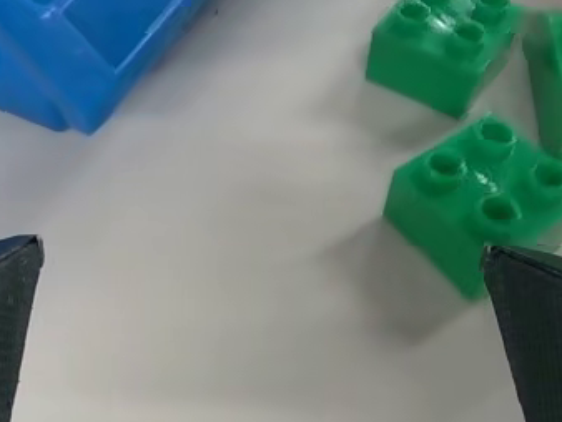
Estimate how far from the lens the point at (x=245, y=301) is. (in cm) 15.5cm.
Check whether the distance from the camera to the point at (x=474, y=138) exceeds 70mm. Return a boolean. True
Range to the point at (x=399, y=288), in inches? 6.2in.
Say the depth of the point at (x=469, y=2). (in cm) 19.7cm.
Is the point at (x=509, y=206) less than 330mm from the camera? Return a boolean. True
